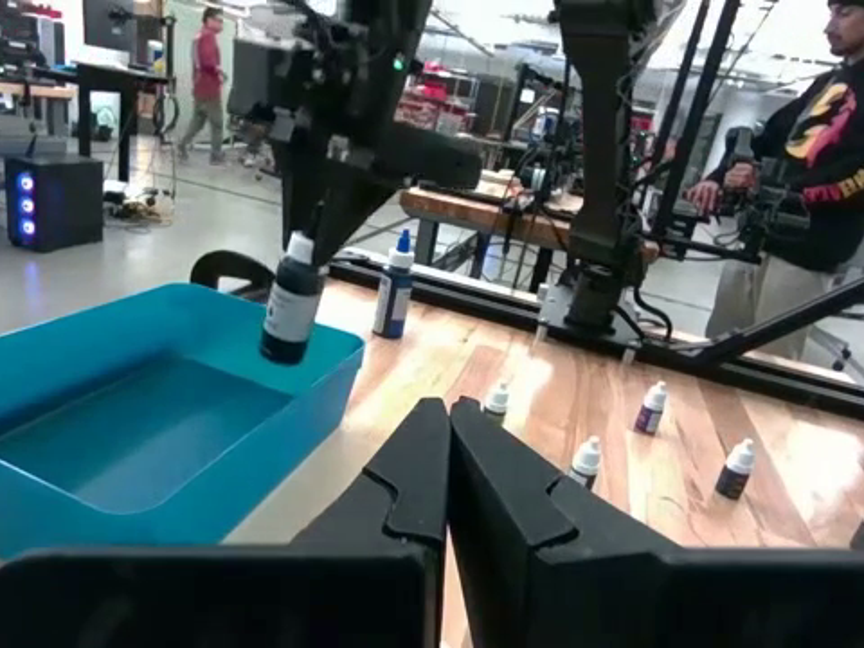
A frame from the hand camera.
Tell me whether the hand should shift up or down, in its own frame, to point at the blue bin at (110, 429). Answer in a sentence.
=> For pointing at the blue bin at (110, 429), the required vertical shift in the gripper frame is down.
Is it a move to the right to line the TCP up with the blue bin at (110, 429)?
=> no
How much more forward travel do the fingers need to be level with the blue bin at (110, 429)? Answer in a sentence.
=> To be level with the blue bin at (110, 429), the gripper must still advance 25.5 centimeters.
